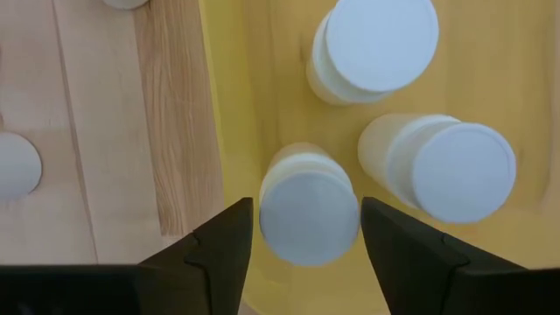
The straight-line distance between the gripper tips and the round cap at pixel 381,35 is 6cm.
